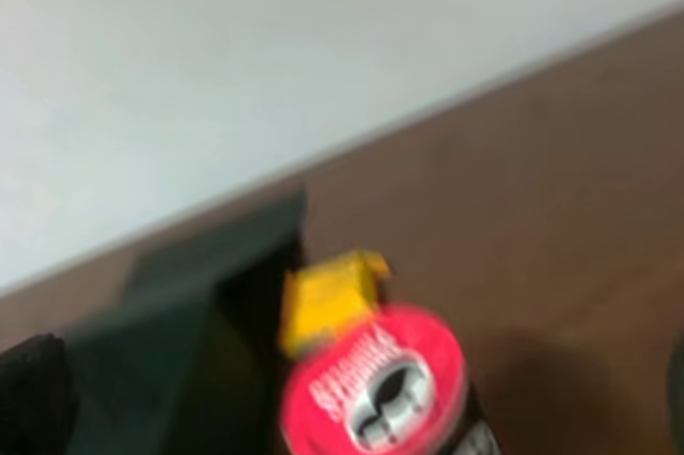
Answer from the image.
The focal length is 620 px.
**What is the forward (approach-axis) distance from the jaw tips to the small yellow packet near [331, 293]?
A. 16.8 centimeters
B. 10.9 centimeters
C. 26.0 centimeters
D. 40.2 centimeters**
C

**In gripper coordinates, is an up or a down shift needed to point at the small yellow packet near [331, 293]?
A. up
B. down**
B

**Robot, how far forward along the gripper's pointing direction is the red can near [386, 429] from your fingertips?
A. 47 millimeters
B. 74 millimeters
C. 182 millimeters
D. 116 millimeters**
B

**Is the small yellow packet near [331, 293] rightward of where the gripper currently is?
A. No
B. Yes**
A

